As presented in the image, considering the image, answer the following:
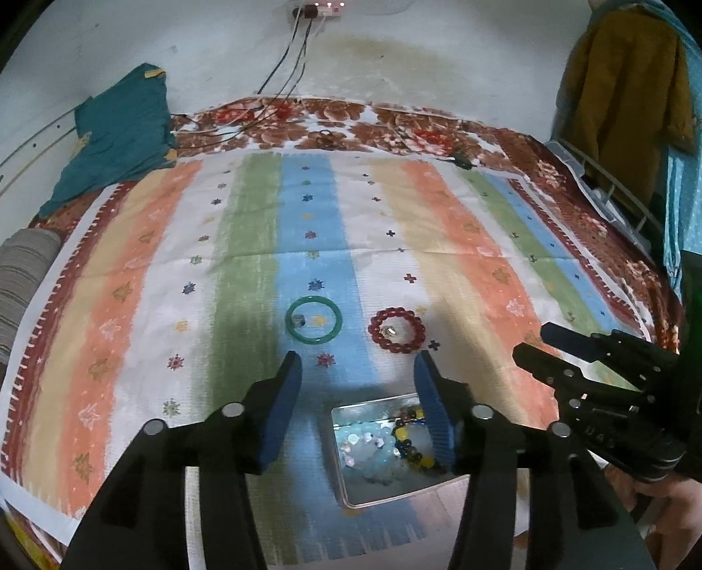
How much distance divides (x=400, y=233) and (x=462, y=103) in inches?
33.44

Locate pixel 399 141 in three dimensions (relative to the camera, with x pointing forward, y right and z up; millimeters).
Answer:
(801, 152, 460)

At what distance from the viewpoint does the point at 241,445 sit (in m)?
0.067

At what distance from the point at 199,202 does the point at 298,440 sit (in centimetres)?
48.2

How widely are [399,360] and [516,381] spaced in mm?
174

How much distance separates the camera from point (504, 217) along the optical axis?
0.622 meters

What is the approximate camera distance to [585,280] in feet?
1.659

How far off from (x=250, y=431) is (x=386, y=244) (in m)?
0.424

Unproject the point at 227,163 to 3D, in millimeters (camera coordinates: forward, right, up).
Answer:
(609, -312, 305)

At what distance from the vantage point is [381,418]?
0.271 metres

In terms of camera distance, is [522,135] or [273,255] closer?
[273,255]

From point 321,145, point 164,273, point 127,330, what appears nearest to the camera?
point 127,330

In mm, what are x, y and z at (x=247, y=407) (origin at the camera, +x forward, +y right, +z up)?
(82, -35, -41)

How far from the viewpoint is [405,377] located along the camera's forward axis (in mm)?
318

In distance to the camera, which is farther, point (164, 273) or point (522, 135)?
point (522, 135)

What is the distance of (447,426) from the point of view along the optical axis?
0.233 feet

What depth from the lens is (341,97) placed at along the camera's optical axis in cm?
85.5

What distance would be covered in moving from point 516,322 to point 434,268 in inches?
6.57

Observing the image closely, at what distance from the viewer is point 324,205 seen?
53.0cm

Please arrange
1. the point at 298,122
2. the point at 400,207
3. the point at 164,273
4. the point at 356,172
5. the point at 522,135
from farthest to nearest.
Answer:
the point at 522,135
the point at 298,122
the point at 356,172
the point at 400,207
the point at 164,273

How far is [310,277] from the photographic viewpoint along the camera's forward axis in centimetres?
40.4

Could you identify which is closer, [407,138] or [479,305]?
[479,305]

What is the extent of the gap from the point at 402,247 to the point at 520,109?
1.091m
